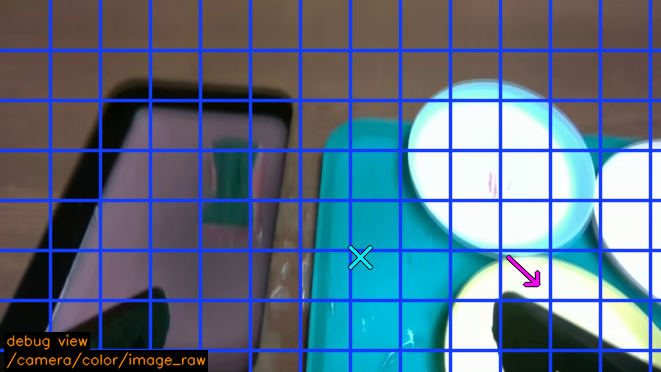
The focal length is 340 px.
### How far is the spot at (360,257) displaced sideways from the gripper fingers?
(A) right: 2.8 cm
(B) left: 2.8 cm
A

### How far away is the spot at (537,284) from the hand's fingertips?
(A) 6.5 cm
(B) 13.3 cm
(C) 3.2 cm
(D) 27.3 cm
D

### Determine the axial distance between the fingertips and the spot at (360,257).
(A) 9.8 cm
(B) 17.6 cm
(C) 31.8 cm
B

